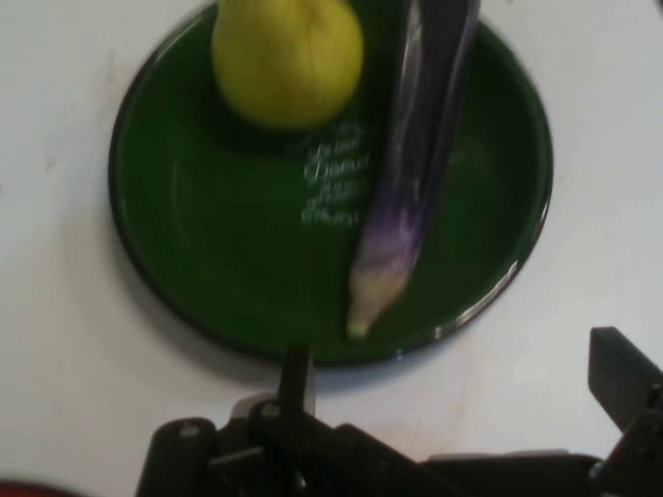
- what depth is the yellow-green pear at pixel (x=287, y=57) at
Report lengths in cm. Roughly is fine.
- About 30cm from the camera.
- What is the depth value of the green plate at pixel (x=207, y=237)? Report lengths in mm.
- 330mm, roughly.
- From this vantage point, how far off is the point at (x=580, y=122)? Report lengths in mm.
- It's 361mm away.
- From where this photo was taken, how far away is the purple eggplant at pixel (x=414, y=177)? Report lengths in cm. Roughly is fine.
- About 31cm.
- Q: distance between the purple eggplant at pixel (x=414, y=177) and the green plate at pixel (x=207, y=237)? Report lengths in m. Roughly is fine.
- Roughly 0.11m.
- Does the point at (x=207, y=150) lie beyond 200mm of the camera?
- Yes
